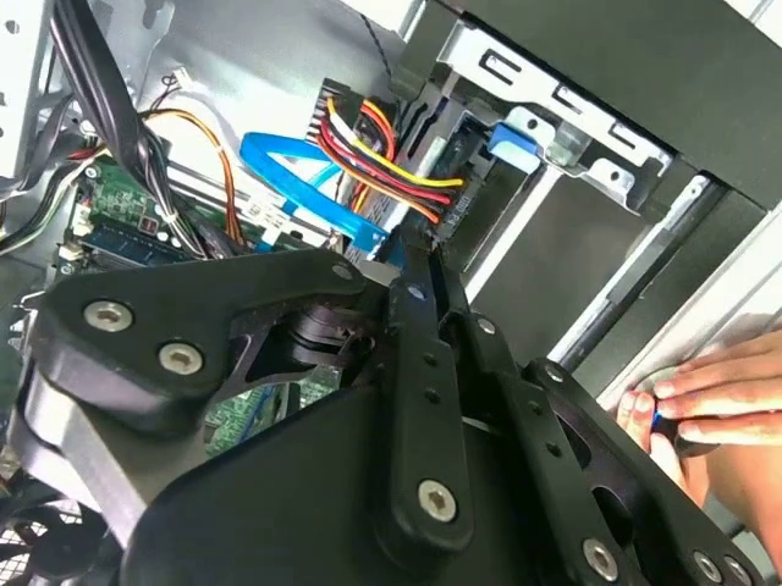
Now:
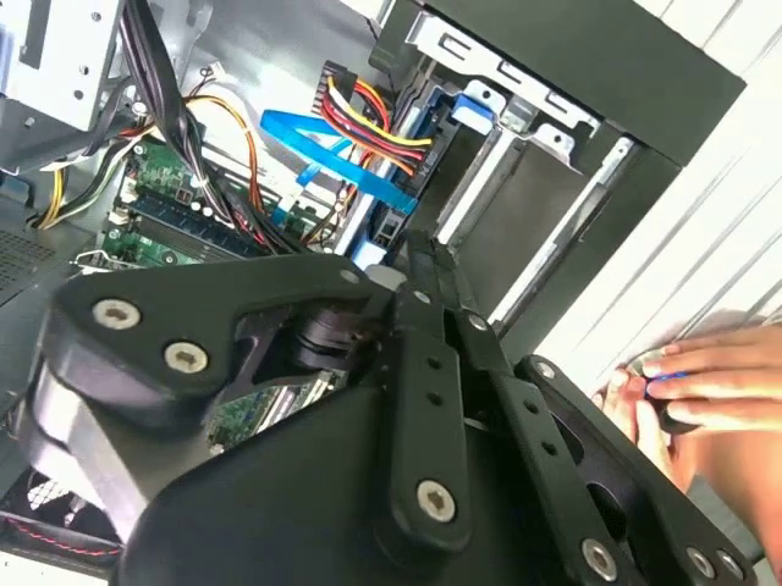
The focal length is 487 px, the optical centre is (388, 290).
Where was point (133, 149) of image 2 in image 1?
[85, 172]
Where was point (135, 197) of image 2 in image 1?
[89, 228]
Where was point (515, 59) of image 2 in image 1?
[578, 84]
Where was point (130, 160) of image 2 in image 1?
[81, 185]
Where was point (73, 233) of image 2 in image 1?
[18, 270]
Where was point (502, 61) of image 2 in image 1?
[560, 86]
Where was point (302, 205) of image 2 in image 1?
[288, 235]
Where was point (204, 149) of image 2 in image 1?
[170, 170]
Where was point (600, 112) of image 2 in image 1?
[676, 148]
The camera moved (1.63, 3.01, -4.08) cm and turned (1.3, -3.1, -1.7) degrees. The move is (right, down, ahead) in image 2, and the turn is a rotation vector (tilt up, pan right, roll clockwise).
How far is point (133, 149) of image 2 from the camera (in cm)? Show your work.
In image 1: (85, 172)
Lens distortion: small
Without the rotation = (85, 172) rotated by (-1.3, 3.1, 1.7) degrees = (125, 179)
Shift in y = 179 - 149 = 30 px
Pixels from centre = 179 - 290 = -111 px
Depth = (focal length · move down - pixels from centre · move ahead) / shift = (487 · 3.01 - (-111) · (-4.08)) / 30 = (1465.87 - 452.88) / 30 = 1012.99 / 30 = 33.8 cm
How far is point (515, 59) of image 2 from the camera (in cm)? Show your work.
In image 1: (578, 84)
Lens distortion: small
Without the rotation = (578, 84) rotated by (-1.3, 3.1, 1.7) degrees = (613, 98)
Shift in x = 613 - 515 = 98 px
Pixels from centre = 613 - 388 = 225 px
Depth = (focal length · move right - pixels from centre · move ahead) / shift = (487 · 1.63 - 225 · (-4.08)) / 98 = (793.81 - (-918)) / 98 = 1711.81 / 98 = 17.5 cm
